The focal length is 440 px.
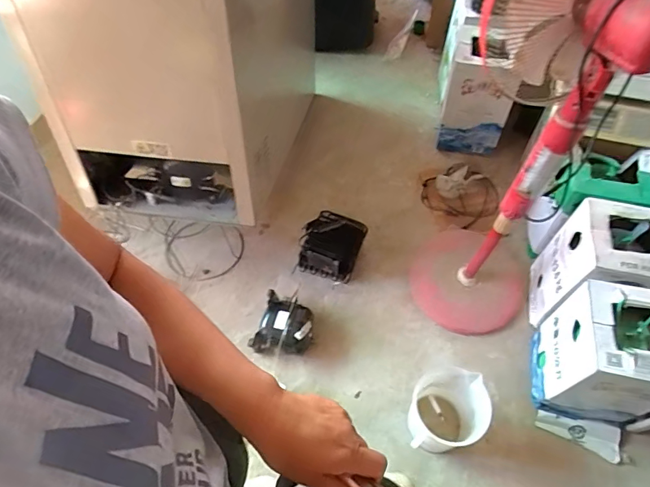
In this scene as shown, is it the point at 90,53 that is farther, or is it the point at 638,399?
the point at 90,53

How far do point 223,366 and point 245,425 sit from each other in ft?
0.178

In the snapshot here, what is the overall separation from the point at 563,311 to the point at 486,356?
0.983 ft

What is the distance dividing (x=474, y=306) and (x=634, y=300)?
50.8 cm

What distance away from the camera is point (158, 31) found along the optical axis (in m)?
1.107

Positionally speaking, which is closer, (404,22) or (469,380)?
(469,380)

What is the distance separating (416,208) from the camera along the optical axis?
171.8 centimetres

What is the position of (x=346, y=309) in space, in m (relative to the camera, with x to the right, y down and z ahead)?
(0.078, 0.229, 1.505)

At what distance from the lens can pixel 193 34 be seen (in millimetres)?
1057

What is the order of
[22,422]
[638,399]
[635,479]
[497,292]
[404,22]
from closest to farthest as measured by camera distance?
[22,422]
[638,399]
[635,479]
[497,292]
[404,22]

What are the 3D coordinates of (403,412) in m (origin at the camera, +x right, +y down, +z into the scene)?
(0.243, 0.517, 1.318)

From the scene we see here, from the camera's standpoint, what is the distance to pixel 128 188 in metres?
1.380

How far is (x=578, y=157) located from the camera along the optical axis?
4.172 ft

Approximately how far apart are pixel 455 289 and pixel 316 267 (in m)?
0.494

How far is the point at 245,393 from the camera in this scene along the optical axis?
389 millimetres

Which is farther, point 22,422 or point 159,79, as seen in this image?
point 159,79

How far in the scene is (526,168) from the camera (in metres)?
0.970

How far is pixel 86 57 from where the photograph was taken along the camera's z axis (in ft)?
4.022

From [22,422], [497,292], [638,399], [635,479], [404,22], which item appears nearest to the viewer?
[22,422]

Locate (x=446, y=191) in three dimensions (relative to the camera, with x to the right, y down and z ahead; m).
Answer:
(0.474, -0.200, 1.659)

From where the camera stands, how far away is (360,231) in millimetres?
1469

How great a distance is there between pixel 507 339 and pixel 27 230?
4.638ft

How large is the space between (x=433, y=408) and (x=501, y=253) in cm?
65.8
